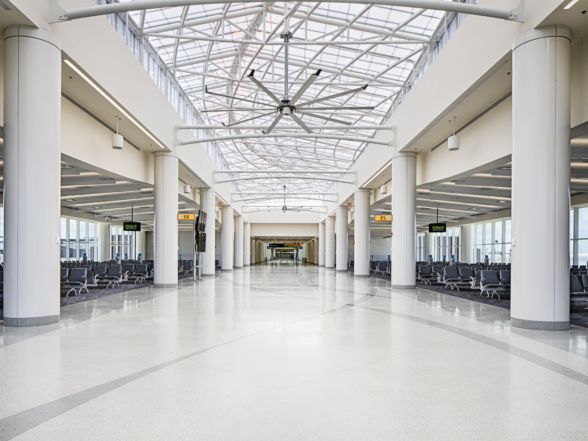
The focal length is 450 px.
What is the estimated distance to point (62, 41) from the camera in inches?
319

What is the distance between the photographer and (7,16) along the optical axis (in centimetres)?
700

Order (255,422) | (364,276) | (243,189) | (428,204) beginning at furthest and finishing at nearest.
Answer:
(243,189)
(428,204)
(364,276)
(255,422)

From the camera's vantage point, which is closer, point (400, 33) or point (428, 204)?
point (400, 33)

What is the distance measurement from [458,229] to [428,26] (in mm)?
28098

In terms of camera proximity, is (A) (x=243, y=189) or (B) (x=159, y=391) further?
(A) (x=243, y=189)

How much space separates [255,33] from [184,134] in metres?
5.01

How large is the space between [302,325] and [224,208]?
26.9 meters

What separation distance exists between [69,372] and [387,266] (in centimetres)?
2593

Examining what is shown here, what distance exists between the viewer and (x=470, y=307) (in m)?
11.0

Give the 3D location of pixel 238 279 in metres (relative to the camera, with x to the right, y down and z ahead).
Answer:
(-2.71, 2.86, 22.03)

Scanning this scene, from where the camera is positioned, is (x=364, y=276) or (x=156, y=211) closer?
(x=156, y=211)

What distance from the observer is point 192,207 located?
103 feet

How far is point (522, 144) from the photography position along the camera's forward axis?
768cm

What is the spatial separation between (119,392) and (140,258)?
3339 centimetres

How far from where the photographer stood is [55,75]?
7739mm

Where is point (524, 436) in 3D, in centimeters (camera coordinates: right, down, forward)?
(154, 144, 307)

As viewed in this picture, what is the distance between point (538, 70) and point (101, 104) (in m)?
9.48

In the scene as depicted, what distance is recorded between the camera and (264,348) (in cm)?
579

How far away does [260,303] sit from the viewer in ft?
36.6

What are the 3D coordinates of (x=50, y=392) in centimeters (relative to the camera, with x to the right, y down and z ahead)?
(-210, 148, 387)

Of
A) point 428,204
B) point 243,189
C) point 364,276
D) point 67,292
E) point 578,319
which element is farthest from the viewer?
point 243,189

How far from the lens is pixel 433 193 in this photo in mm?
23885
